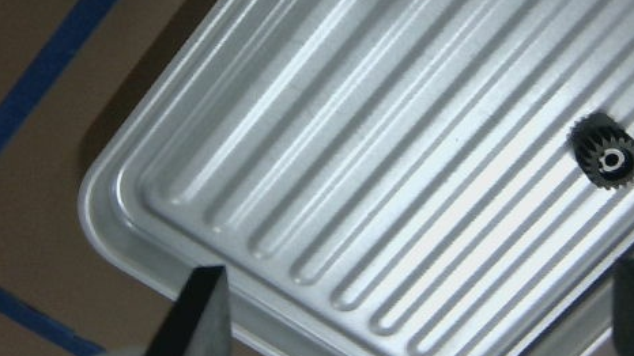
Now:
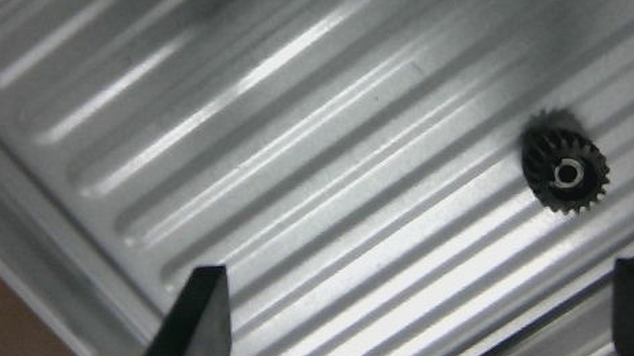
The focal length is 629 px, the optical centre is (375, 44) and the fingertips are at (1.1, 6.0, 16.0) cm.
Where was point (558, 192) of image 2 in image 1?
[607, 175]
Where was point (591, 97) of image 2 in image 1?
[616, 98]
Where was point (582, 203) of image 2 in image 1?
[627, 179]
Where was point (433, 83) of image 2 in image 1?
[496, 118]
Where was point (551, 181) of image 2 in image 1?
[600, 168]
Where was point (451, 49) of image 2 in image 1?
[504, 91]
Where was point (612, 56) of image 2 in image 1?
[625, 65]
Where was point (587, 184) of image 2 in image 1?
[627, 164]
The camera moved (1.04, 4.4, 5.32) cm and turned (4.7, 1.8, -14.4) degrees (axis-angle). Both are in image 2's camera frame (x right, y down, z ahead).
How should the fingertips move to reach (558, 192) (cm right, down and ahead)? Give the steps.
Match in image 1: (607, 175)
Lens distortion: small
With the camera's turn undone = (607, 175) rotated by (-4.7, -1.8, 14.4) degrees = (544, 280)
Parallax in y = 280 − 192 = 88 px
Pixels from centre = 280 − 44 = 236 px
Depth = (focal length × move down − pixels from centre × move ahead) ÷ parallax = (629 × 4.4 − 236 × 5.32) ÷ 88 = (2767.6 − 1255.52) ÷ 88 = 1512.08 ÷ 88 = 17.2 cm
Right of the camera = (x − centre x) × depth ÷ focal length = (558 − 375) × 17.2 ÷ 629 = 5.0 cm
Down from the camera = (y − centre y) × depth ÷ focal length = (192 − 44) × 17.2 ÷ 629 = 4.0 cm
From the fingertips = (right, down, depth) − fingertips = (5.0, 4.0, 17.2) − (1.1, 6.0, 16.0) = (3.9, -2.0, 1.2) cm
If I closed now, would that point be between the fingertips? maybe
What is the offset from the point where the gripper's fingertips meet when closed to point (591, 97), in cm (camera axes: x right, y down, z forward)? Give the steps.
Match in image 1: (616, 98)
Lens distortion: small
With the camera's turn undone = (616, 98) rotated by (-4.7, -1.8, 14.4) degrees = (570, 205)
Parallax in y = 205 − 97 = 108 px
Pixels from centre = 205 − 44 = 161 px
Depth = (focal length × move down − pixels from centre × move ahead) ÷ parallax = (629 × 4.4 − 161 × 5.32) ÷ 108 = (2767.6 − 856.52) ÷ 108 = 1911.08 ÷ 108 = 17.7 cm
Right of the camera = (x − centre x) × depth ÷ focal length = (591 − 375) × 17.7 ÷ 629 = 6.1 cm
Down from the camera = (y − centre y) × depth ÷ focal length = (97 − 44) × 17.7 ÷ 629 = 1.5 cm
From the fingertips = (right, down, depth) − fingertips = (6.1, 1.5, 17.7) − (1.1, 6.0, 16.0) = (5.0, -4.5, 1.7) cm
If I closed now, would that point be between the fingertips? no
